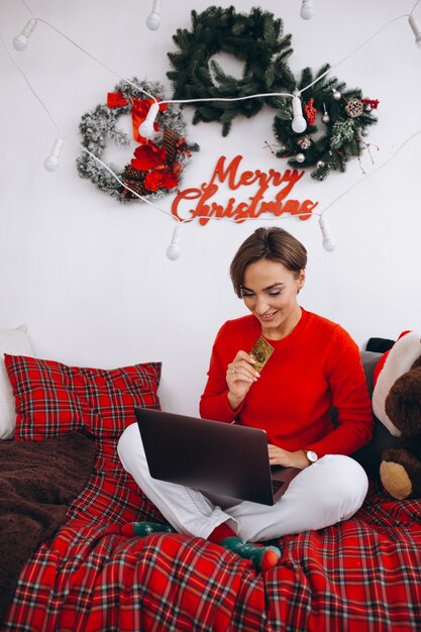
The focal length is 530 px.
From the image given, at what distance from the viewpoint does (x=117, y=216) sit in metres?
2.42

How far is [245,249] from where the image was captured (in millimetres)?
1629

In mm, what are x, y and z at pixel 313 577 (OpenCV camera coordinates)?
(227, 579, 1175)

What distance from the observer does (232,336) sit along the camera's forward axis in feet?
5.94

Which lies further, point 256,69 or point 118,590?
point 256,69

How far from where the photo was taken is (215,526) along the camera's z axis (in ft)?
4.66

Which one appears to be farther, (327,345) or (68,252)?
(68,252)

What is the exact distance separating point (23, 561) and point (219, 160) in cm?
172

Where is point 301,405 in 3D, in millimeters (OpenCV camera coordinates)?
(282, 277, 1650)

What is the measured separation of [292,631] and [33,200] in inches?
81.7

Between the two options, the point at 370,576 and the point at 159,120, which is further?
the point at 159,120

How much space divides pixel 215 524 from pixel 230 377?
40cm

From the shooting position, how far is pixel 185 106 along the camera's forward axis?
7.66 ft

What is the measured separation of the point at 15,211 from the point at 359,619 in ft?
7.11

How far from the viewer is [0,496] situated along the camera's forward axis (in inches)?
57.3

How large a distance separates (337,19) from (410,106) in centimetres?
48

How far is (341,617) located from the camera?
111 centimetres

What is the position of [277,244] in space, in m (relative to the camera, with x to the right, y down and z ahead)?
(0.20, -0.22, 1.61)

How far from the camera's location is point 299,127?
5.37 feet

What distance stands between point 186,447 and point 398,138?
62.3 inches

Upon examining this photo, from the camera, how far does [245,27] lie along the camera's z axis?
7.27ft

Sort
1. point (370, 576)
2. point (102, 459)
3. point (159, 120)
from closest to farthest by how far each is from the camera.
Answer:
point (370, 576)
point (102, 459)
point (159, 120)

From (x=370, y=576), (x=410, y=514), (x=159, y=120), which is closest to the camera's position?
(x=370, y=576)
